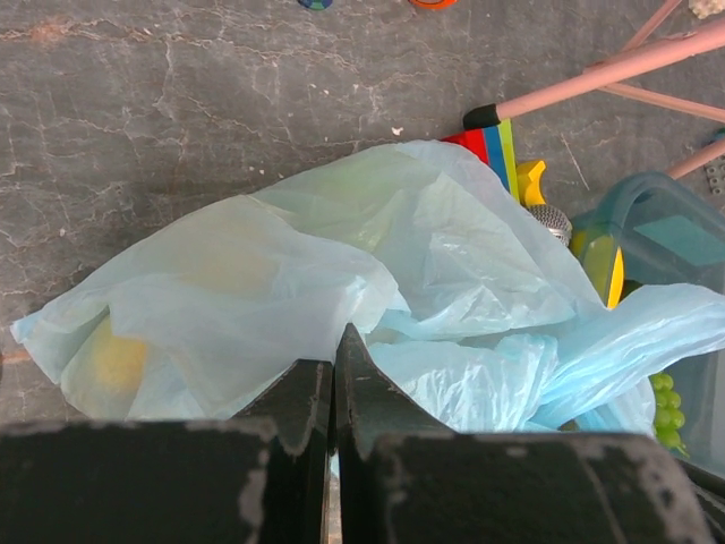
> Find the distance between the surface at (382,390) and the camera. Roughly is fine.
The camera depth at the surface at (382,390) is 0.09 m.
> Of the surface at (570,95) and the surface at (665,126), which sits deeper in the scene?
Of the surface at (570,95) and the surface at (665,126), the more distant from the viewpoint is the surface at (665,126).
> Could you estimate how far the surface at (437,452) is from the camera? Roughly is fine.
The estimated depth of the surface at (437,452) from the camera is 0.03 m.
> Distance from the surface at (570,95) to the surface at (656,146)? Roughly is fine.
The Euclidean distance from the surface at (656,146) to the surface at (570,95) measures 0.30 m.
